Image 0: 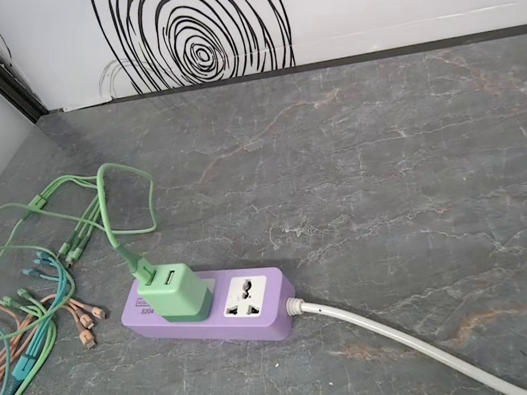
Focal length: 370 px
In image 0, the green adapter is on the left.
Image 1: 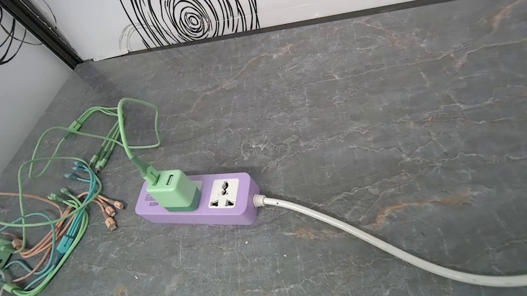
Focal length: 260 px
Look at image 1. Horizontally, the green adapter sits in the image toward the left.
